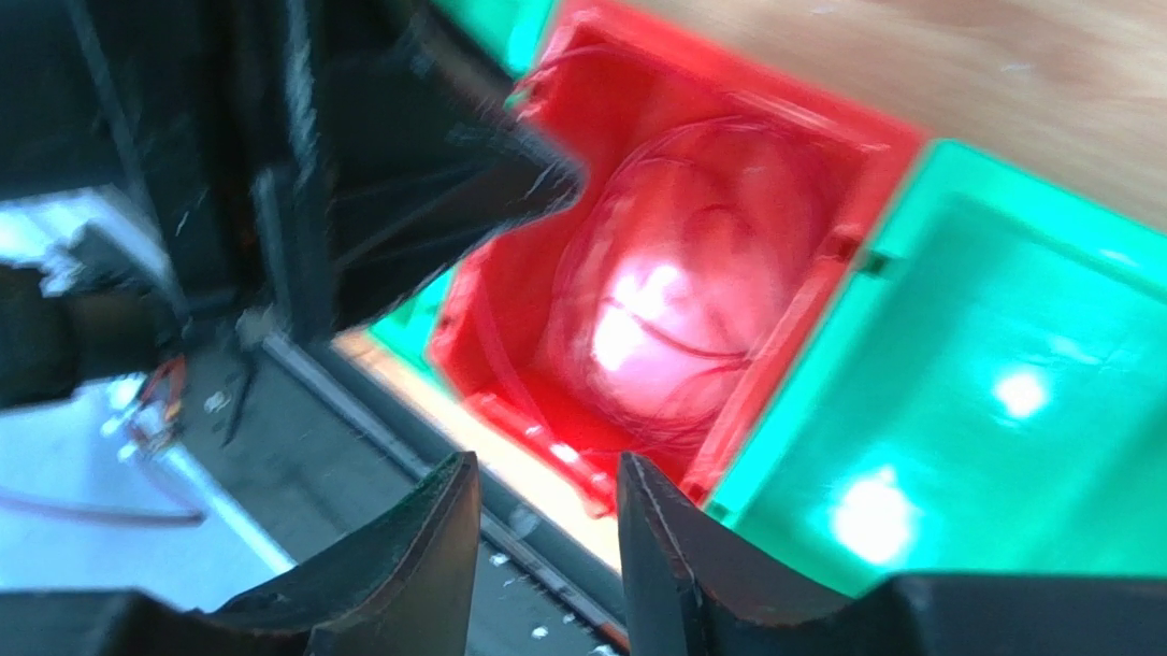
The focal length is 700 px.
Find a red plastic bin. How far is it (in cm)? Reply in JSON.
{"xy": [630, 315], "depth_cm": 31.1}
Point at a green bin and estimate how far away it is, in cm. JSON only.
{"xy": [1003, 426], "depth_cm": 24.7}
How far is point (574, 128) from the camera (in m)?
0.25
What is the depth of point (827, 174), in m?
0.26
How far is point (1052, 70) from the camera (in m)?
0.22
